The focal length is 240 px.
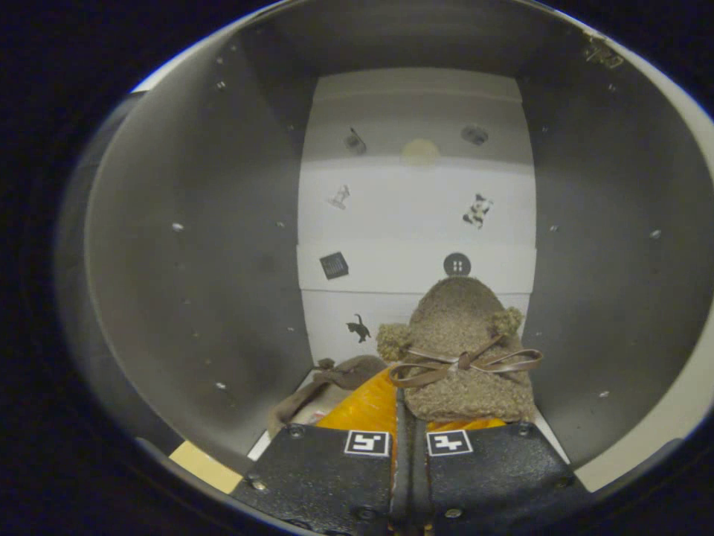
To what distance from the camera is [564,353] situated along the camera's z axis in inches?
6.86

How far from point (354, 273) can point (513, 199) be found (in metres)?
0.257

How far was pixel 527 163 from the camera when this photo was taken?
251 mm

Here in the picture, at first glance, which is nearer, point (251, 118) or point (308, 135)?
point (251, 118)

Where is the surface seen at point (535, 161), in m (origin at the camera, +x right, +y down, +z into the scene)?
(0.248, -0.184, 0.243)

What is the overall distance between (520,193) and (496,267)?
0.425ft

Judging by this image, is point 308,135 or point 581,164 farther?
point 308,135

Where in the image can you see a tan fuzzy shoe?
(462, 350)

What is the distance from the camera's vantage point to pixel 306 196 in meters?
0.344

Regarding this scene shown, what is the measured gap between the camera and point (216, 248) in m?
0.211

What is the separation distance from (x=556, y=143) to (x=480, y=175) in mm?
127

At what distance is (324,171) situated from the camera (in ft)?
1.089

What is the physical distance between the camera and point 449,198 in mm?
292

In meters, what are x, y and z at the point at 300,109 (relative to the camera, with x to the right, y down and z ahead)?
(-0.110, -0.287, 0.293)

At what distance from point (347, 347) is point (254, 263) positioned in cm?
20.4

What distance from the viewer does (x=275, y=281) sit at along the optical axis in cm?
30.9

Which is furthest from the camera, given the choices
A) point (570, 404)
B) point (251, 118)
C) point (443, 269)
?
point (443, 269)

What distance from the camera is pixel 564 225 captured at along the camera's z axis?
193mm
